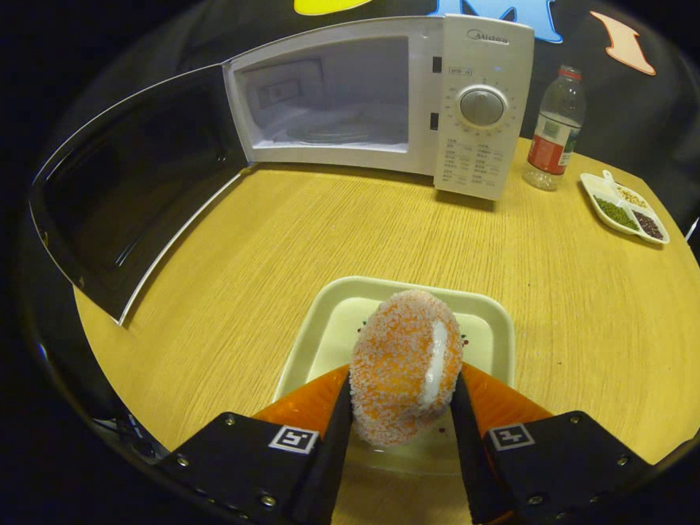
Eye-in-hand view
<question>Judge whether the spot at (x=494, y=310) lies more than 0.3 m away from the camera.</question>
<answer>no</answer>
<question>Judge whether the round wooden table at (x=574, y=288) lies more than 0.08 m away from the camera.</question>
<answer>yes</answer>
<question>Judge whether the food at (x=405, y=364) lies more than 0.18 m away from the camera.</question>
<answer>no</answer>
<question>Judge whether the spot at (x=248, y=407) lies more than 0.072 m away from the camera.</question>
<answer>yes</answer>
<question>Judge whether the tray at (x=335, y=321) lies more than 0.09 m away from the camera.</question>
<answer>yes</answer>
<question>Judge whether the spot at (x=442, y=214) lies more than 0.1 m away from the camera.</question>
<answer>yes</answer>
